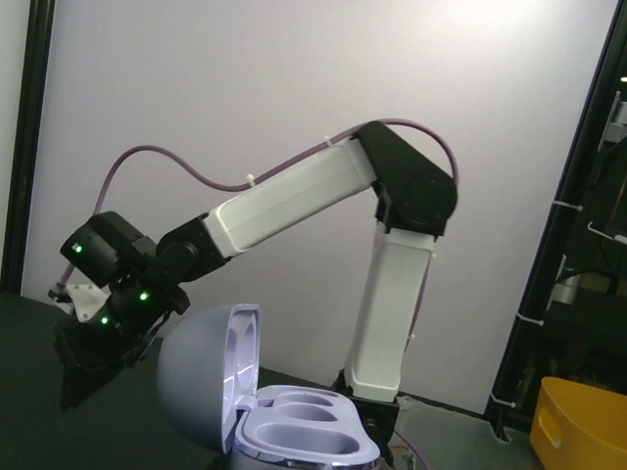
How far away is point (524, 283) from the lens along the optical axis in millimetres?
752

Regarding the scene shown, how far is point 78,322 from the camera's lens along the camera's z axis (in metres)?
0.449

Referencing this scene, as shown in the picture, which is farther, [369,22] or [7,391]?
[369,22]

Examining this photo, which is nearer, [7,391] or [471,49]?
[7,391]

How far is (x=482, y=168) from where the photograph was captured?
73.2 centimetres

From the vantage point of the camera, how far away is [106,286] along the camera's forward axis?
0.476 metres

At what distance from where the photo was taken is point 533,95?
706 millimetres

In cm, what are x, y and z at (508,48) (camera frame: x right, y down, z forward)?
(31.7, -30.3, 70.0)

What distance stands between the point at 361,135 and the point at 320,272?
0.410 meters

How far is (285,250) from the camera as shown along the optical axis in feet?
2.582

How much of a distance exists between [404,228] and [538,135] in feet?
1.393

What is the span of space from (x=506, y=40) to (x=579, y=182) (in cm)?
25.9

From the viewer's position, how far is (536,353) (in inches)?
29.64

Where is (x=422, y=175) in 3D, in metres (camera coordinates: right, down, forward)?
(0.105, -0.057, 0.416)

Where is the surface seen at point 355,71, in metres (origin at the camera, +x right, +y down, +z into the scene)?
(0.071, -0.279, 0.732)

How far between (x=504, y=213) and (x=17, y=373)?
804 millimetres

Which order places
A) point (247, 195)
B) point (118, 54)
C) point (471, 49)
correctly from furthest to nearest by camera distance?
1. point (118, 54)
2. point (471, 49)
3. point (247, 195)

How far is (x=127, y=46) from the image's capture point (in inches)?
30.65

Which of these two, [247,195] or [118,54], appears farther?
[118,54]

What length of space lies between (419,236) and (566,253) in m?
0.425

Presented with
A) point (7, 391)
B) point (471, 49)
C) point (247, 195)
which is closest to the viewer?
point (247, 195)

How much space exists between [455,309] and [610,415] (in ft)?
0.980

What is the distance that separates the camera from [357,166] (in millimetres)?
428
